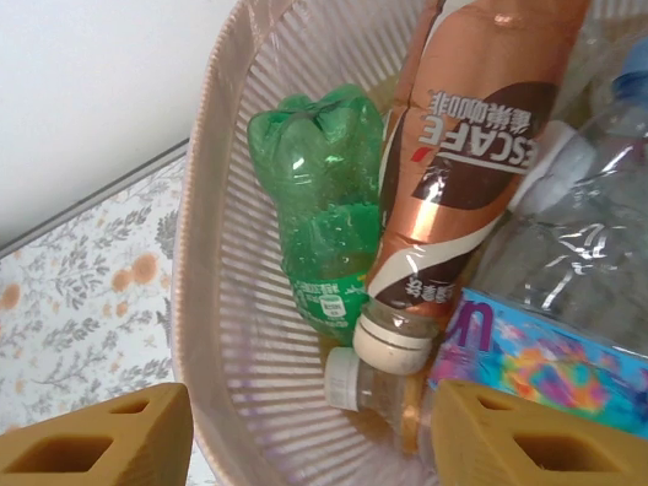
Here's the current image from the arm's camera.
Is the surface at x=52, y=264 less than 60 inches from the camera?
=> Yes.
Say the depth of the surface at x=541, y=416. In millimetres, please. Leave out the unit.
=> 77
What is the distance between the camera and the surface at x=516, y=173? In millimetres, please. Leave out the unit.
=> 171
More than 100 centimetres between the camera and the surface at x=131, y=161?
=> No.
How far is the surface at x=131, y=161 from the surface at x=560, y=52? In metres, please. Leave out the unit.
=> 0.642
